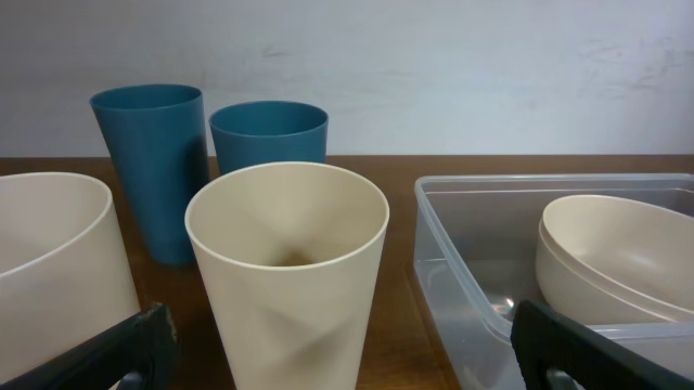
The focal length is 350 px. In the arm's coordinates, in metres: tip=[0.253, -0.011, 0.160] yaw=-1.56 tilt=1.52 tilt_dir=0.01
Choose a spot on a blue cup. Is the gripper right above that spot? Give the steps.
Blue cup: at (150, 117)
Going straight down, the gripper lands: below the image
Gap right in the image: about -0.159 m
Gap up in the image: about 0.207 m
Image right, in the arm's axes = (cos(yaw), sin(yaw)) = (cos(-1.56), sin(-1.56)) = (0.011, -1.000)
Image up, in the arm's axes = (-sin(yaw), cos(yaw)) = (1.000, 0.011)
Move = gap right * image right + gap up * image up = -0.159 * (0.011, -1.000) + 0.207 * (1.000, 0.011) = (0.205, 0.161) m
Target = tip + move = (0.253, -0.011) + (0.205, 0.161) = (0.458, 0.150) m
Distance to move = sqrt(0.205^2 + 0.161^2) = 0.261 m
Lined up (within 0.02 m)? 0.261 >= 0.02, so no
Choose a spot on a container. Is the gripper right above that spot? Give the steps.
Container: at (478, 210)
Going straight down, the gripper lands: below the image
Gap right in the image: about 0.137 m
Gap up in the image: about 0.240 m
Image right, in the arm's axes = (cos(yaw), sin(yaw)) = (cos(-1.56), sin(-1.56)) = (0.011, -1.000)
Image up, in the arm's axes = (-sin(yaw), cos(yaw)) = (1.000, 0.011)
Move = gap right * image right + gap up * image up = 0.137 * (0.011, -1.000) + 0.240 * (1.000, 0.011) = (0.242, -0.134) m
Target = tip + move = (0.253, -0.011) + (0.242, -0.134) = (0.495, -0.145) m
Distance to move = sqrt(0.242^2 + (-0.134)^2) = 0.277 m
Lined up (within 0.02 m)? 0.277 >= 0.02, so no
